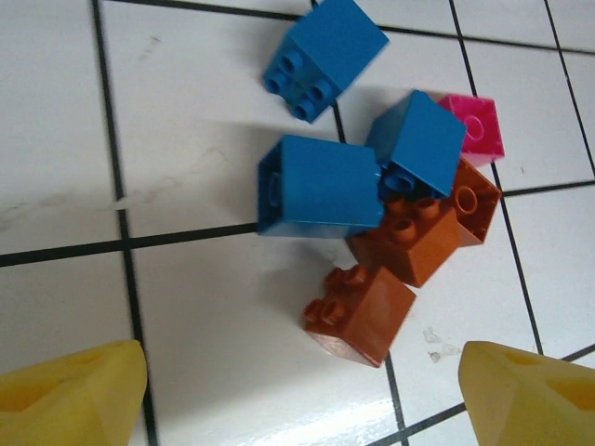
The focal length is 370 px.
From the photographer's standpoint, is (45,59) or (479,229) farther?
(479,229)

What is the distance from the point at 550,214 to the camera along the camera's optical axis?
0.745 ft

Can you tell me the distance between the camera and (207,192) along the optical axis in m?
0.15

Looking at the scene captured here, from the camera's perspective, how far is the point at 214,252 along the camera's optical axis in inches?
5.67

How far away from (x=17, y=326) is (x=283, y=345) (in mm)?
91

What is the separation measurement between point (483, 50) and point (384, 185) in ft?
0.46

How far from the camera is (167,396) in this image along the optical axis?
12.9 cm

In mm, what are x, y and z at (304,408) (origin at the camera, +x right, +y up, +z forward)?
(3, -73, 146)

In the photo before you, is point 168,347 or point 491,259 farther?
point 491,259

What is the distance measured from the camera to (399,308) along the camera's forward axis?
0.14 metres

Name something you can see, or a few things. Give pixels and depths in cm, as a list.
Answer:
- worktop (205, 325): 13.8 cm
- loose legos (321, 186): 13.2 cm

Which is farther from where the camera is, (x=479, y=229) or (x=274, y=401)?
(x=479, y=229)

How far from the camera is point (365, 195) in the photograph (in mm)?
138

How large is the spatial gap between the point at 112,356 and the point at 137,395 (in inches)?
0.65

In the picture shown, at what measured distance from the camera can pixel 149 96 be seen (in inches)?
5.70

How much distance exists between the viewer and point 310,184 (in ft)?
0.43

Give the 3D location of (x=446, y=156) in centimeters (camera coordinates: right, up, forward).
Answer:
(6.5, 3.0, 15.8)

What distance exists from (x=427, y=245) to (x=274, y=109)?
0.290 feet
